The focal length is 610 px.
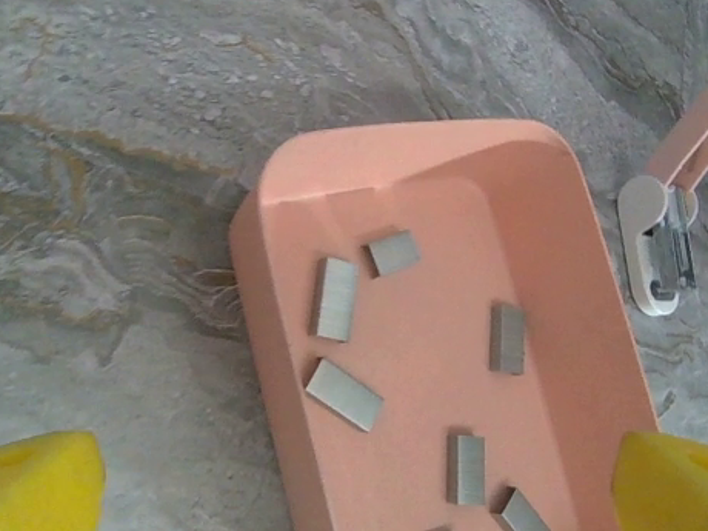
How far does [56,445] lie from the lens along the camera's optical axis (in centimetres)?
8.4

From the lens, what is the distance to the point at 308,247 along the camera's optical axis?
0.676 ft

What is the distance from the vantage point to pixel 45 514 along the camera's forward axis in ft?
0.259

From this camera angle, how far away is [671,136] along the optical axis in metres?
0.277

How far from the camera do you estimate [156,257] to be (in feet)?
0.597

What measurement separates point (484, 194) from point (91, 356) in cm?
16.2

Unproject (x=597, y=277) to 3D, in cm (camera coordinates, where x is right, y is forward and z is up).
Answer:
(9.0, 22.3, -0.4)

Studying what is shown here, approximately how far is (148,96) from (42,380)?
0.091 m

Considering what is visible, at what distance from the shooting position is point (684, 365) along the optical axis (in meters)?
0.303

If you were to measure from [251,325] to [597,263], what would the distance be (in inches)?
5.05

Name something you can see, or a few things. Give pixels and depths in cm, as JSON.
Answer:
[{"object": "tray", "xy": [253, 247], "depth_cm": 16.5}]

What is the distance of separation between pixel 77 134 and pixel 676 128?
0.253 m

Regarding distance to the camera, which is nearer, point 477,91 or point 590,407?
point 590,407

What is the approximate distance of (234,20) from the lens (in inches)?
8.31

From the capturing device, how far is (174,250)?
18.5 cm

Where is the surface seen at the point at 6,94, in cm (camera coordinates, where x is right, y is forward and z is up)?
(-9.9, 16.9, 4.9)

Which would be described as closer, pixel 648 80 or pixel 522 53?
pixel 522 53

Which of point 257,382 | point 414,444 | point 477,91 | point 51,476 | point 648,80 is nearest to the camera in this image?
point 51,476
